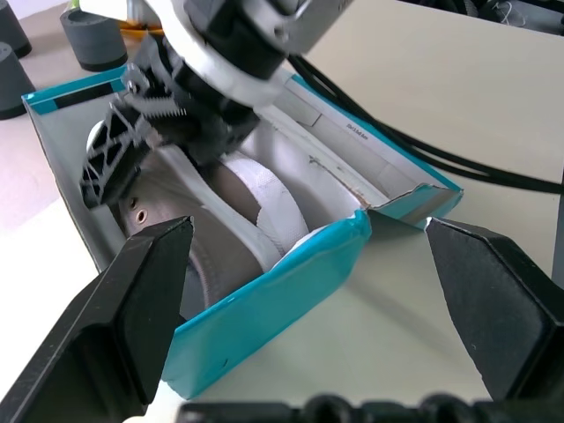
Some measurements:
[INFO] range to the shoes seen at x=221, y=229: 18 cm.
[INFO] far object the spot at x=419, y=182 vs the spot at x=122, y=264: The spot at x=419, y=182.
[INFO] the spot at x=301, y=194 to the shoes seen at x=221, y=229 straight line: 6 cm.
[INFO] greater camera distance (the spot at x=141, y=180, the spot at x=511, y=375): The spot at x=141, y=180.
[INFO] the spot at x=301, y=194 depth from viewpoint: 22 cm.
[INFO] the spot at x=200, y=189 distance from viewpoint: 19 cm.
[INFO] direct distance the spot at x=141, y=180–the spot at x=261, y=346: 12 cm.
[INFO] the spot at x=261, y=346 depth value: 20 cm.
